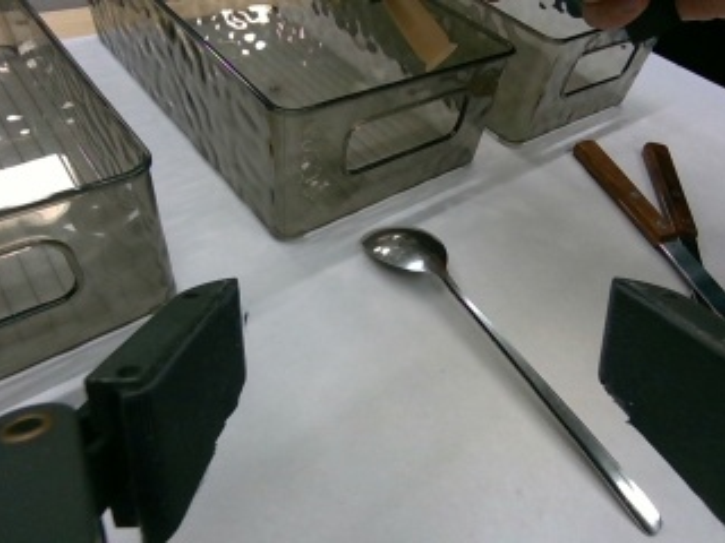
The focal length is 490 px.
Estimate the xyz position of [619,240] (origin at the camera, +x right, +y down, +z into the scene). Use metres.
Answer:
(0.155, -0.018, 0.288)

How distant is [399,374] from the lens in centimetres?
21.1

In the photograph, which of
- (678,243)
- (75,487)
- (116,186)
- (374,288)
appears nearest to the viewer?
(75,487)

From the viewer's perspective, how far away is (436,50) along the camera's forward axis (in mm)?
308

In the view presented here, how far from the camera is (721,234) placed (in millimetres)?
305

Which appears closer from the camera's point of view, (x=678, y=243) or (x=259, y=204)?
(x=259, y=204)

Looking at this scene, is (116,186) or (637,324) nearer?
(637,324)

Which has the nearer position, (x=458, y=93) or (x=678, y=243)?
(x=458, y=93)

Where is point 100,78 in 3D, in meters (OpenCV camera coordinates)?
(-0.175, -0.130, 0.334)

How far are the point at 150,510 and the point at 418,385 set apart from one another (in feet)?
0.496

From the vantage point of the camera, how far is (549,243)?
0.279 meters

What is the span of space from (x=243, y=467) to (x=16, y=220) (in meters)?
0.108

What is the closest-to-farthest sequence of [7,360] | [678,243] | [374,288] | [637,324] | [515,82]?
1. [637,324]
2. [7,360]
3. [374,288]
4. [678,243]
5. [515,82]

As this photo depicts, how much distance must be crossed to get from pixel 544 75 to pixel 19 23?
0.992ft

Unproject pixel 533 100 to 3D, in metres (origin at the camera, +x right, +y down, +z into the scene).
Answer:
(0.112, -0.112, 0.315)

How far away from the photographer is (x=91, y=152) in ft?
0.837

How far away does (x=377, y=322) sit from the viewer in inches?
8.98

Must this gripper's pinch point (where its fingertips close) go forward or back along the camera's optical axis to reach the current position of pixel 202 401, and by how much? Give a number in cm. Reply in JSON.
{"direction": "back", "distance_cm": 3.3}

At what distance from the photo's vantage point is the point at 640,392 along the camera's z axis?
0.085m

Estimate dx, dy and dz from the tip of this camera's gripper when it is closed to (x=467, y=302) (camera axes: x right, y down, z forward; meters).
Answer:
(0.036, 0.008, 0.124)

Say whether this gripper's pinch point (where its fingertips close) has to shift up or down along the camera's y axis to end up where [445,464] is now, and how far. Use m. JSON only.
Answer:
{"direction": "down", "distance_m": 0.068}

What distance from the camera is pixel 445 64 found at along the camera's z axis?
1.004ft

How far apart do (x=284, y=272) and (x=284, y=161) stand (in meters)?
0.055

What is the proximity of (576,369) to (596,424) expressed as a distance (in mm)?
26

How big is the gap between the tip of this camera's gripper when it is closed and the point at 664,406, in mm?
50

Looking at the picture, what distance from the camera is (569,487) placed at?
18.6 centimetres

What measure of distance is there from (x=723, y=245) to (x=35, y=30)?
15.63 inches
